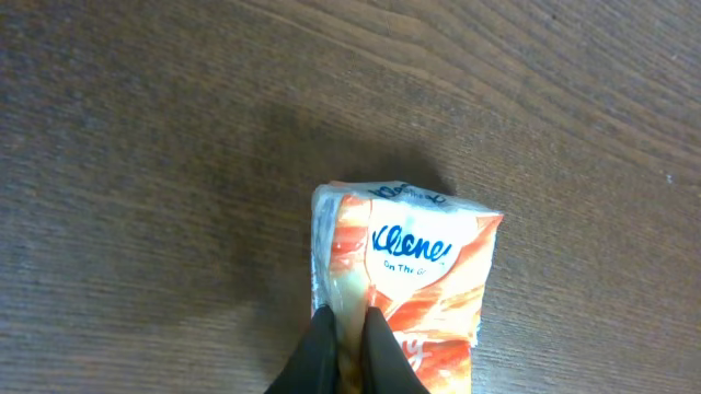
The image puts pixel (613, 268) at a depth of 14.4 centimeters.
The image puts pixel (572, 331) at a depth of 13.9 centimeters.
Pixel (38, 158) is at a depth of 8.5 centimeters.
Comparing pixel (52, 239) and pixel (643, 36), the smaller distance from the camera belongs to pixel (52, 239).
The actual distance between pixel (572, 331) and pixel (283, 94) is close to 14.1 centimeters.
